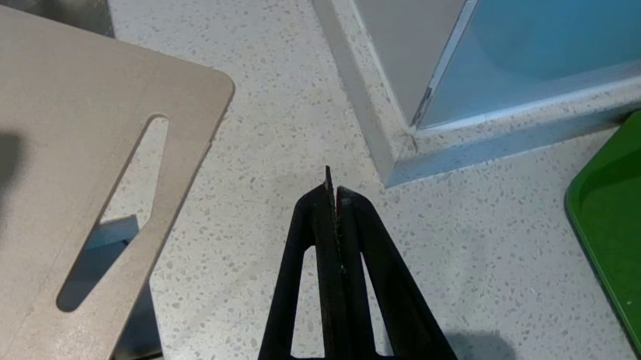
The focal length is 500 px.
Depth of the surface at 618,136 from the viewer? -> ~0.400 metres
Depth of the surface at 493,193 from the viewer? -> ~0.385 metres
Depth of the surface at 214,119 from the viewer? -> ~0.370 metres
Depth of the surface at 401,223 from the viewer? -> ~0.357 metres
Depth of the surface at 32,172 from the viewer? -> ~0.333 metres
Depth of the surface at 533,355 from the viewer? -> ~0.325 metres
